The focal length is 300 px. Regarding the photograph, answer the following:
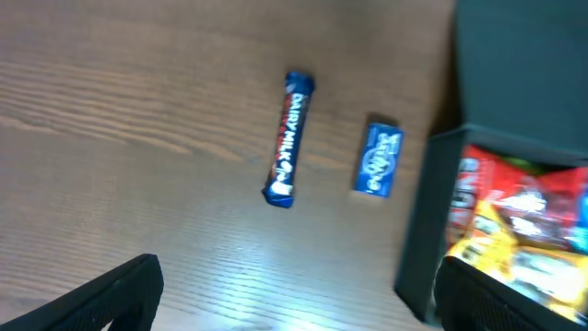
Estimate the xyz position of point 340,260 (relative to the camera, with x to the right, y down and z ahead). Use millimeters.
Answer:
(53, 109, 343)

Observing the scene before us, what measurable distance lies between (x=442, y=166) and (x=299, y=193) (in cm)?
15.4

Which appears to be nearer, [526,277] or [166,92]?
[526,277]

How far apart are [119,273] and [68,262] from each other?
0.35 metres

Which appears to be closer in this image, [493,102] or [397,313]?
[493,102]

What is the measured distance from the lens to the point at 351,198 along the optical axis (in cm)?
34.5

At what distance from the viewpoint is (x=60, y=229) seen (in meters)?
0.34

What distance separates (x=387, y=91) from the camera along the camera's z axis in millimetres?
350

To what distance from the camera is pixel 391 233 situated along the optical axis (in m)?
0.34

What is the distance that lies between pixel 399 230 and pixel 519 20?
11.37 inches

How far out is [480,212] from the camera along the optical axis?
11.17 inches

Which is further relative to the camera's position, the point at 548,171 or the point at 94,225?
the point at 94,225

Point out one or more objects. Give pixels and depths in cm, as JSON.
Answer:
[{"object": "blue chocolate bar", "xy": [286, 138], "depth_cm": 32.0}, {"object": "small blue packet", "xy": [378, 159], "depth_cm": 32.4}]

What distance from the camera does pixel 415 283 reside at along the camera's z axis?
306 mm

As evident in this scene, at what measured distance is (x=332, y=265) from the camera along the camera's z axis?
342 mm

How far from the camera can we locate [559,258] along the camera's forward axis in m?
0.29

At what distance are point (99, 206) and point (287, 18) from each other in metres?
0.31

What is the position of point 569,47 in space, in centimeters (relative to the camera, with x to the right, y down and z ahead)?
(32.5, -13.9, 34.9)
